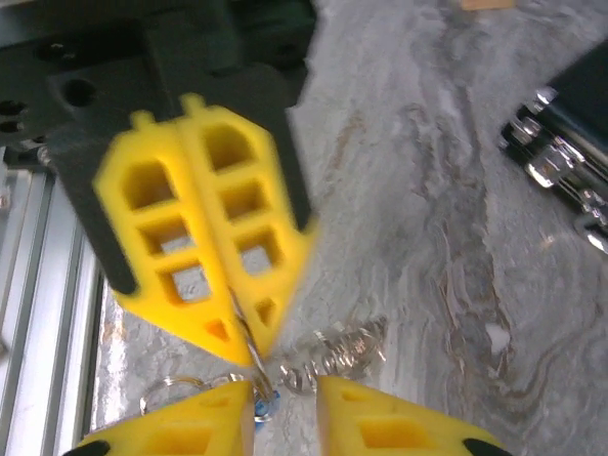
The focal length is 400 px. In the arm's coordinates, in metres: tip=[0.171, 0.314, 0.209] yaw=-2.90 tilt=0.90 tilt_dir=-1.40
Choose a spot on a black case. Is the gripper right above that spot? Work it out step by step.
Black case: pixel (557, 133)
Spot straight below the gripper: (261, 427)
Gap right in the picture ≈ 0.227 m
Gap up in the picture ≈ 0.203 m
Picture right, in the arm's axes = (cos(yaw), sin(yaw)) = (cos(-2.90), sin(-2.90)) = (-0.971, -0.239)
Picture up, in the arm's axes = (-sin(yaw), cos(yaw)) = (0.239, -0.971)
Move = gap right × picture right + gap up × picture up = 0.227 × (-0.971, -0.239) + 0.203 × (0.239, -0.971) = (-0.172, -0.251) m
Target = tip + move = (0.171, 0.314) + (-0.172, -0.251) = (-0.001, 0.063) m
Length of the move = √((-0.172)² + (-0.251)²) = 0.304 m
Lined up (within 0.02 m)? 0.304 ≥ 0.02, so no
